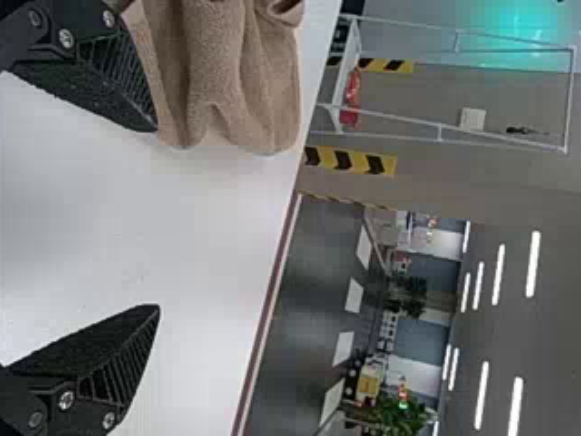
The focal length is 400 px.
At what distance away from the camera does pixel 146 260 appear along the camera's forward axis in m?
0.319

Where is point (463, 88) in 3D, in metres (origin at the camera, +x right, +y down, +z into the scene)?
(0.984, -0.737, 2.177)

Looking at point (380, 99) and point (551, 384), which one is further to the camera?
point (551, 384)

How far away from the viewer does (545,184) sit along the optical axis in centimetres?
192.7

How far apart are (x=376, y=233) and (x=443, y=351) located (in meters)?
7.351

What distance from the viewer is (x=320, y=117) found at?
91.88 inches

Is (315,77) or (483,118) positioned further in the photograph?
(483,118)

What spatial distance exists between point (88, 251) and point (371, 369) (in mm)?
8861

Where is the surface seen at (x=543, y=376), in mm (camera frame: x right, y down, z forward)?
(3072, 1927, 4602)

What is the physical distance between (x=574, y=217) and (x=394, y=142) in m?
1.113

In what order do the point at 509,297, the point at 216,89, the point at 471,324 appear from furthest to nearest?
the point at 471,324, the point at 509,297, the point at 216,89

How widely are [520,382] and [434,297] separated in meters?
8.551

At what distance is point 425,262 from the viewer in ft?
45.754

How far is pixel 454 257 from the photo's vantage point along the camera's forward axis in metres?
13.596

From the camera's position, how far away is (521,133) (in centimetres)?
197.2

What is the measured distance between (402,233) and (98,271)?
8.734 meters

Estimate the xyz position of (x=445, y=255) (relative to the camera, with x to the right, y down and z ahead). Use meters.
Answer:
(5.455, 1.303, 13.564)

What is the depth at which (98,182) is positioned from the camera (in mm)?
261

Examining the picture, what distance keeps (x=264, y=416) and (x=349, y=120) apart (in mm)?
2609

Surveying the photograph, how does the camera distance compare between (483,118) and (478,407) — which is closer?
(483,118)

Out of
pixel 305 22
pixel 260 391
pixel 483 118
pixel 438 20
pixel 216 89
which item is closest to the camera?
pixel 216 89

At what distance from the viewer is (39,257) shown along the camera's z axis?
9.06 inches

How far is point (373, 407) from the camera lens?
8.364 metres
